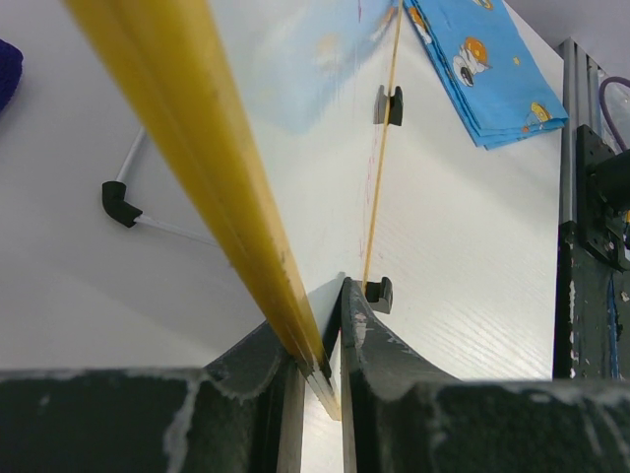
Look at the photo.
Please report the distance between the lens and the spot at x=27, y=287. Tell me briefly.
Maybe 191mm.
I want the depth gap: how far behind the spot at x=163, y=192 is the spot at x=611, y=98? Tell me briefly.
By about 417mm.
Find the distance between the spot at x=437, y=51 and the camera. Tell me briefly.
The spot at x=437, y=51 sits about 424mm away.
